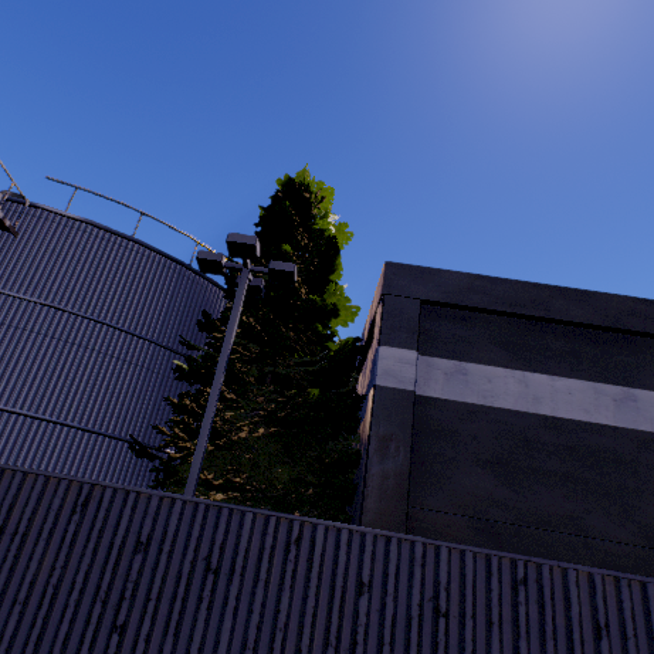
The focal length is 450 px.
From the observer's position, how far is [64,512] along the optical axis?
508 centimetres

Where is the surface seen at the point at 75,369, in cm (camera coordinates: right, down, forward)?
(-714, 122, 1250)

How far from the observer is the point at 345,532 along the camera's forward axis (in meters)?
5.14

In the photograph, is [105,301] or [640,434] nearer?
[640,434]

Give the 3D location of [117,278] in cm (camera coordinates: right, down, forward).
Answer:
(-659, -150, 1392)

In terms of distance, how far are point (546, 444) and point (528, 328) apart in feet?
9.65

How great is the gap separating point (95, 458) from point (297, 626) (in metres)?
9.63

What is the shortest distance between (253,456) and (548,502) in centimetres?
690

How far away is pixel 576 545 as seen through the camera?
965 cm

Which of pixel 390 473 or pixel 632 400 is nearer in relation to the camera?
pixel 390 473

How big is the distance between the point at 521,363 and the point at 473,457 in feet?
8.96

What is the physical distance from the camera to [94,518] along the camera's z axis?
5.06 metres

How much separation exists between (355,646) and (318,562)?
2.84ft

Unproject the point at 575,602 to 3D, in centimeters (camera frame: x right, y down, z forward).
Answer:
(267, 297, 498)

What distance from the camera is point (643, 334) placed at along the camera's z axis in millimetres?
11794

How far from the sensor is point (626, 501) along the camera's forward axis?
10.1 meters

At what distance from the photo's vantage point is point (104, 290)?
44.7 ft

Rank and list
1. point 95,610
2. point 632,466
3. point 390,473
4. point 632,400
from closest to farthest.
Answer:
1. point 95,610
2. point 390,473
3. point 632,466
4. point 632,400

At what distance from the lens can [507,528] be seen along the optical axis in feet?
31.8

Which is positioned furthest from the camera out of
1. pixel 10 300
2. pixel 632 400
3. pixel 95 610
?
pixel 10 300

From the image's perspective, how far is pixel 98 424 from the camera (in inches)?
490

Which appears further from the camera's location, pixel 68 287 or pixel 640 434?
pixel 68 287

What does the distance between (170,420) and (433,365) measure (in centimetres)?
719
